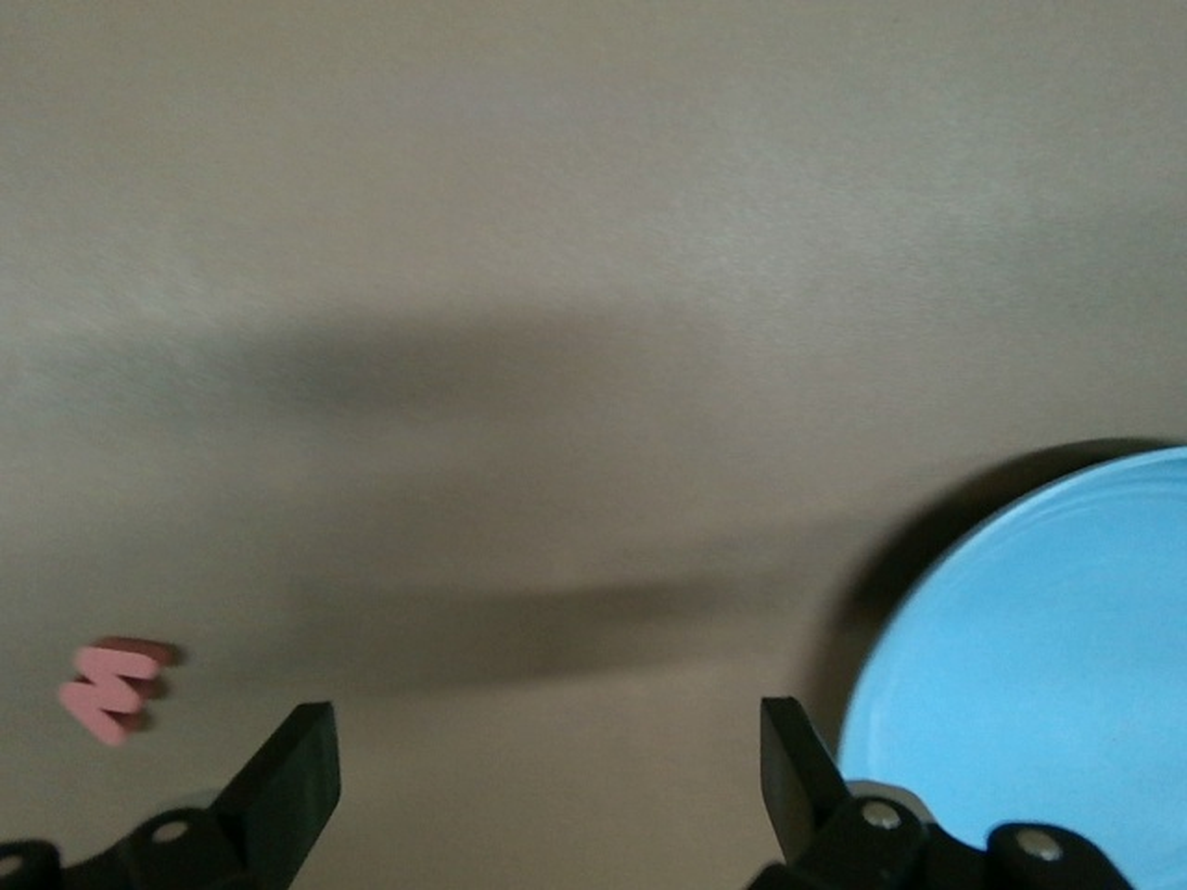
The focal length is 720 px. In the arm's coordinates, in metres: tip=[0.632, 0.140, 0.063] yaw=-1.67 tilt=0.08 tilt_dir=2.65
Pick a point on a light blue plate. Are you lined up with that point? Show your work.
Light blue plate: pixel (1021, 696)
Spot straight below the gripper: (567, 598)
Gap right in the picture ≈ 0.146 m
Gap up in the picture ≈ -0.034 m
Picture right, in the arm's axes = (cos(yaw), sin(yaw)) = (cos(-1.67), sin(-1.67)) = (-0.099, -0.995)
Picture up, in the arm's axes = (-sin(yaw), cos(yaw)) = (0.995, -0.099)
Move = gap right × picture right + gap up × picture up = 0.146 × (-0.099, -0.995) + (-0.034) × (0.995, -0.099) = (-0.048, -0.142) m
Goal = tip + move = (0.632, 0.140) + (-0.048, -0.142) = (0.584, -0.002) m
Length of the move = √((-0.048)² + (-0.142)²) = 0.150 m
Lined up (within 0.02 m)? 0.150 ≥ 0.02, so no
